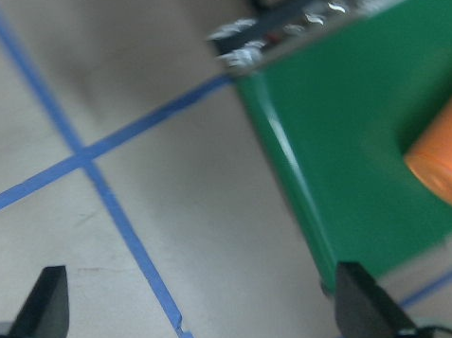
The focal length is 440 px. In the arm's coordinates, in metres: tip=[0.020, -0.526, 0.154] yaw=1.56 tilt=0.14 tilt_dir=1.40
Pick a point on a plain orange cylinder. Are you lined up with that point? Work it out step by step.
Plain orange cylinder: pixel (436, 157)
Going straight down, the gripper lands at: (152, 166)
Error right in the image ~ 0.159 m
Error up in the image ~ 0.017 m
Image right, in the arm's axes = (cos(yaw), sin(yaw)) = (cos(1.56), sin(1.56)) = (0.011, 1.000)
Image up, in the arm's axes = (-sin(yaw), cos(yaw)) = (-1.000, 0.011)
Move = error right * image right + error up * image up = 0.159 * (0.011, 1.000) + 0.017 * (-1.000, 0.011) = (-0.015, 0.159) m
Target = tip + move = (0.020, -0.526) + (-0.015, 0.159) = (0.005, -0.367) m
Length of the move = sqrt((-0.015)**2 + 0.159**2) = 0.160 m
Lined up (within 0.02 m)? 0.160 >= 0.02, so no
